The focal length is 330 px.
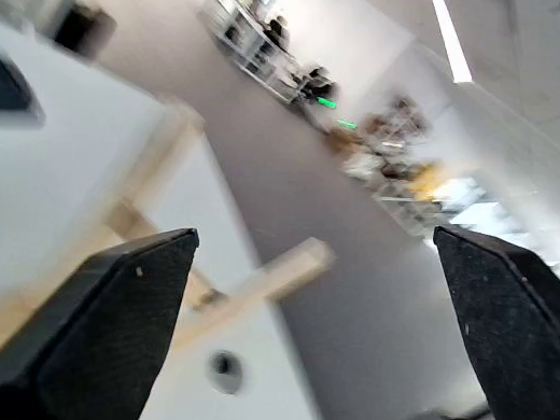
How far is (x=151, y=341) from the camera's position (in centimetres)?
7.8

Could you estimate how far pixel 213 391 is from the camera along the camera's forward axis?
0.394 metres

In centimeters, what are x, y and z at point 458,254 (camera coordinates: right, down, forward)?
(4.7, 1.2, 8.3)

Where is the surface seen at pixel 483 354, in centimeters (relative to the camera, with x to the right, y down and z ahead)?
(4.7, 3.3, 7.1)

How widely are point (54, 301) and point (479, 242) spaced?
0.090m

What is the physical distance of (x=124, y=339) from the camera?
0.223 ft

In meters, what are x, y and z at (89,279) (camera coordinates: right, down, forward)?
(-0.037, 0.013, 0.066)

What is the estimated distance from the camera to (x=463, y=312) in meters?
0.080

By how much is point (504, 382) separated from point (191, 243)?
87mm

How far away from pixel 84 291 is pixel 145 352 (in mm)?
22

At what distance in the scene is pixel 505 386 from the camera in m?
0.062

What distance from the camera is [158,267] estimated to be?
0.271ft

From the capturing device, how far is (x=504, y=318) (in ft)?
0.208

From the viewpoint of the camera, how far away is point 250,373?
0.447 meters

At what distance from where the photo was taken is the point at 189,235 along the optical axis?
0.103 m
